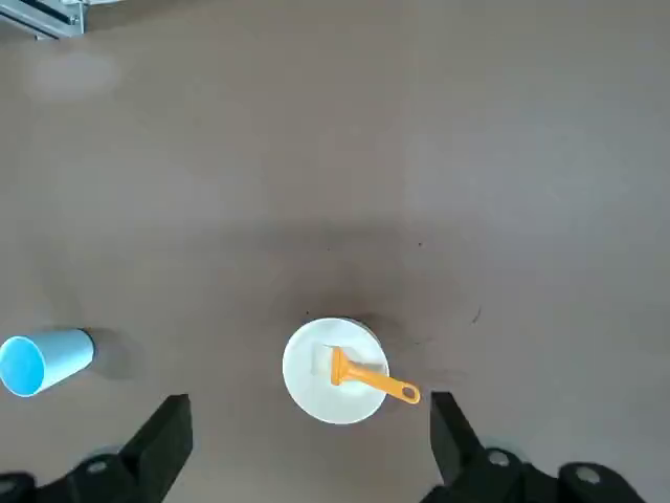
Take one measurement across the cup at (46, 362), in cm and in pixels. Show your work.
True size ≈ 6.8 cm
Opposite edges: (43, 333), (50, 385)
Size in the image = √((50 − 43)² + (385 − 333)²) = 52 px
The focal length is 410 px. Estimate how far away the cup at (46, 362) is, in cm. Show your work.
Distance from the camera = focal length × true size ÷ size in the image = 410 × 6.8 ÷ 52 = 53.6 cm
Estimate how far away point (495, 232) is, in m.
0.42
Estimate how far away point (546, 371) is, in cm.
42.5
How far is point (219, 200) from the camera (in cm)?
49.8
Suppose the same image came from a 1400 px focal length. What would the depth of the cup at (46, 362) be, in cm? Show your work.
Distance from the camera = focal length × true size ÷ size in the image = 1400 × 6.8 ÷ 52 = 183.1 cm
